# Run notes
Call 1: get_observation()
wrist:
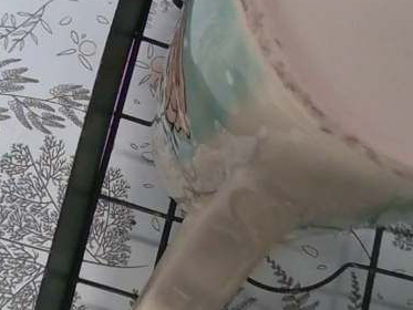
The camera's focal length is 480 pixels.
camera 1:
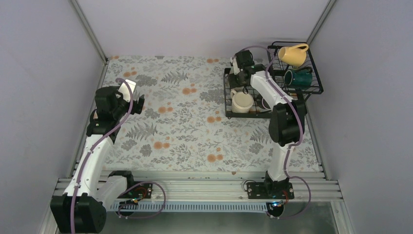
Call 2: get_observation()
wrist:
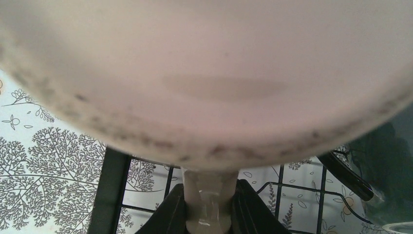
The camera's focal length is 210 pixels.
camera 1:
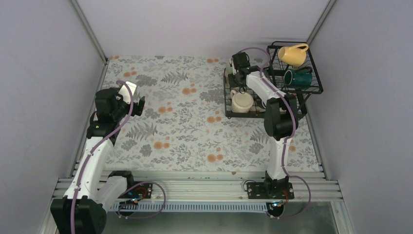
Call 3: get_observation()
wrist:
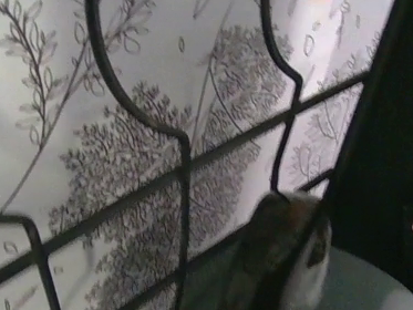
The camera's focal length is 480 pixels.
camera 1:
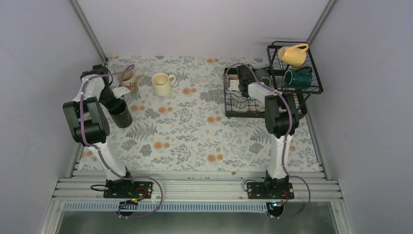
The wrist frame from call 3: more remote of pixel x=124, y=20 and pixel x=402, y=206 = Pixel x=402, y=206.
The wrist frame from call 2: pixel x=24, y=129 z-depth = 17 cm.
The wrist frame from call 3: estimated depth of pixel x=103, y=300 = 16 cm.
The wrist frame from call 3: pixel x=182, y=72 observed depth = 12 cm.
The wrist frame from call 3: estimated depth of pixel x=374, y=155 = 15 cm.
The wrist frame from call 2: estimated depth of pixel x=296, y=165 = 20 cm.
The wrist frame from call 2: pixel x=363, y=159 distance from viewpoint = 14 cm.
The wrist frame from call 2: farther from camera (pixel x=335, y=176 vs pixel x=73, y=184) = Pixel x=73, y=184.
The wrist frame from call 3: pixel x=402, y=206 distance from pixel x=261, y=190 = 6 cm.
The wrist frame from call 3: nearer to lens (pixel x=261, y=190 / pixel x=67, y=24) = Pixel x=67, y=24.
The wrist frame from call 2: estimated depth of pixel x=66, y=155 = 18 cm.
